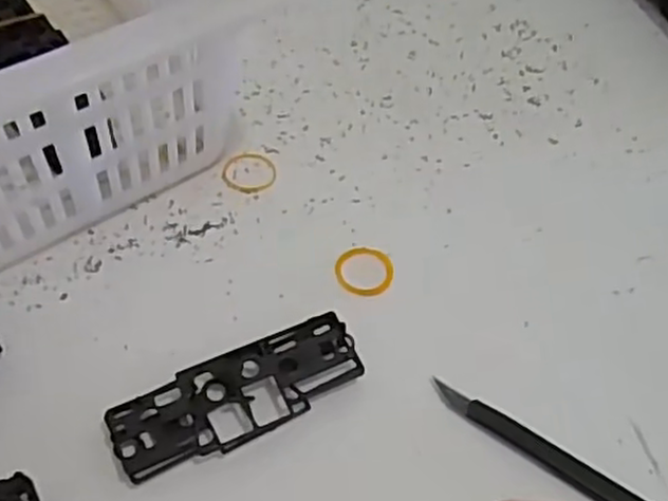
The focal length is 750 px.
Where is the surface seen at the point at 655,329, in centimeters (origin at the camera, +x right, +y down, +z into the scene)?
(17.7, 4.3, 40.2)

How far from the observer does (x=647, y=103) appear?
50.2 cm

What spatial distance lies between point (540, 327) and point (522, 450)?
7.3 cm

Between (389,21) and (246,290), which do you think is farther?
(389,21)

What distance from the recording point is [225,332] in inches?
15.57

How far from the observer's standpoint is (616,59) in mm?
524

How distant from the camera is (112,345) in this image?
38.9 cm

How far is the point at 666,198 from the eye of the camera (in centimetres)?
45.6

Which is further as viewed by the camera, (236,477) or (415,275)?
(415,275)

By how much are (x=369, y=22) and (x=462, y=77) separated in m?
0.081

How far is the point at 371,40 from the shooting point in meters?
0.529

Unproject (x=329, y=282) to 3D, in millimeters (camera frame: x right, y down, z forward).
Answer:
(-2, 18, 413)

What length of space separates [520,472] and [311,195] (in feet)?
0.653

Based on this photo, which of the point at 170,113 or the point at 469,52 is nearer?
the point at 170,113

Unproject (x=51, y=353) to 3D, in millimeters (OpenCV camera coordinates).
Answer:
(-143, 53, 385)

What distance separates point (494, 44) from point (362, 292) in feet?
0.758

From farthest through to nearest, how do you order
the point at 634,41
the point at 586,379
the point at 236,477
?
the point at 634,41, the point at 586,379, the point at 236,477

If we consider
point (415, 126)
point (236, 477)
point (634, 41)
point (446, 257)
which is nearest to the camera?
point (236, 477)

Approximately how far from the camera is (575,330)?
0.401 m

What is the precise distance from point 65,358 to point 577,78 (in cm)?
37.4

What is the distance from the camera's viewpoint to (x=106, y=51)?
33.1 centimetres

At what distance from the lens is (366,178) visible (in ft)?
1.504

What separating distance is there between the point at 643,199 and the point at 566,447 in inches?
6.93
